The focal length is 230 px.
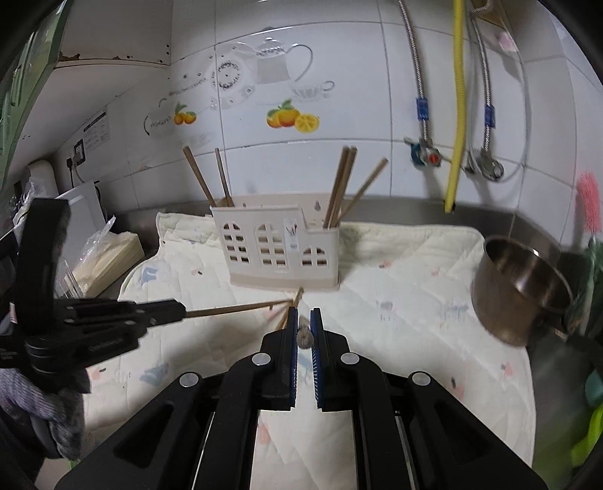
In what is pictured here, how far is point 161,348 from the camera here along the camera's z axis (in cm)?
27.3

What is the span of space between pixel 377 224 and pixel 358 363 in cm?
37.8

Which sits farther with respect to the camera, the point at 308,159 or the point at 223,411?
the point at 308,159

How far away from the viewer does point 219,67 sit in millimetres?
332

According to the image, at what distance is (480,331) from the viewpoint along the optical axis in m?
0.245

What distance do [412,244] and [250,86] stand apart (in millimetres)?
439

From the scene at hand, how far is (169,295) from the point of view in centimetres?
37.7

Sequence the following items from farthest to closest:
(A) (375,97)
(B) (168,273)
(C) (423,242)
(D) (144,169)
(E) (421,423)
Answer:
(D) (144,169) > (B) (168,273) > (C) (423,242) > (A) (375,97) > (E) (421,423)

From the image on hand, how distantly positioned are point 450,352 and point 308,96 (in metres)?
0.463

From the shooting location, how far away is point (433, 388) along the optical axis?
61 mm

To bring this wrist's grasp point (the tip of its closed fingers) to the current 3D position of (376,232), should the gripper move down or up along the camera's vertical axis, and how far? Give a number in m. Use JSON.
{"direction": "up", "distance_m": 0.082}

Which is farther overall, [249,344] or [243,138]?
[243,138]

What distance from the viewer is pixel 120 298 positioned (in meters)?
0.366

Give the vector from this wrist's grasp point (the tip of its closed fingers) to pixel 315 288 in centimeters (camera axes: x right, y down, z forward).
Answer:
(2.3, 1.4, 23.8)

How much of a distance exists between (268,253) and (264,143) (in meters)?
0.228

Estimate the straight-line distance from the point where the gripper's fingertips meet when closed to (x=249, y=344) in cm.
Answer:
18.4

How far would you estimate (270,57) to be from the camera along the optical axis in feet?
1.030

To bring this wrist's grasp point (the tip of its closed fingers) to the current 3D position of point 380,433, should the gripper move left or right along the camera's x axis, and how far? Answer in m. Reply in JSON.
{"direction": "right", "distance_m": 0.020}

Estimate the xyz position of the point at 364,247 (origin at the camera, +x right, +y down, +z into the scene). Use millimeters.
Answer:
(120, -17, 429)

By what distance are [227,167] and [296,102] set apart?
0.196 m

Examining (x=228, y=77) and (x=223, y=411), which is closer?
(x=223, y=411)

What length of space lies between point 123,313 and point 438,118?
1.701 ft

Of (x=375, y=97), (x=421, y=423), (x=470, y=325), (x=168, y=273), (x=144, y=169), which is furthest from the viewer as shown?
(x=144, y=169)

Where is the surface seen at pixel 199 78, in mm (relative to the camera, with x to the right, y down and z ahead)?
(-213, -376, 347)

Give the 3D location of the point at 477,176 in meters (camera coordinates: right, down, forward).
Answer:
(0.357, -0.160, 0.348)

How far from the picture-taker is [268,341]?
0.310 feet

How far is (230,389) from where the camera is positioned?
0.064 meters
